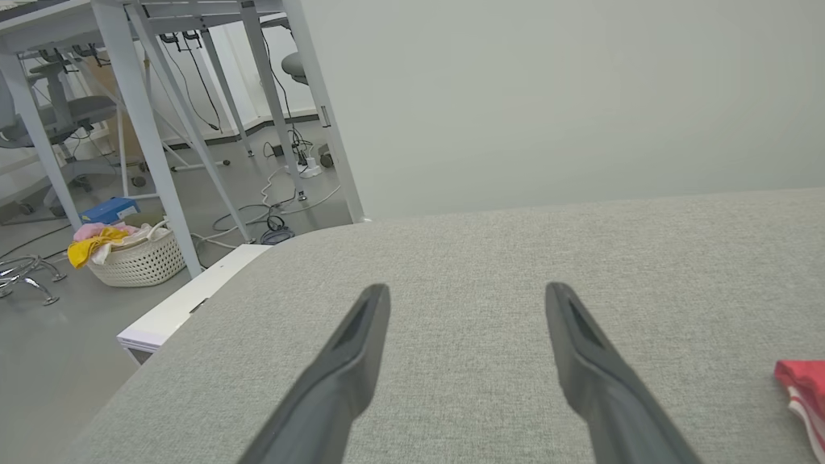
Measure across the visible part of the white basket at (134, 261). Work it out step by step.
Actual size ≈ 13.2 cm
Endpoints: (130, 246), (142, 286)
Size in the image = √((142 − 130)² + (286 − 246)²) = 42 px
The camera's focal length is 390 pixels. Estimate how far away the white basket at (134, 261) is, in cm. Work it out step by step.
Distance from the camera = focal length × actual size / size in the image = 390 × 13.2 / 42 = 122.6 cm
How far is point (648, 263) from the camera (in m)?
0.315
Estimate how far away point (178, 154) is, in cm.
272.0
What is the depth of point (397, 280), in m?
0.356
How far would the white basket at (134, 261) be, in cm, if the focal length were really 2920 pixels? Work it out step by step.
Distance from the camera = focal length × actual size / size in the image = 2920 × 13.2 / 42 = 917.7 cm
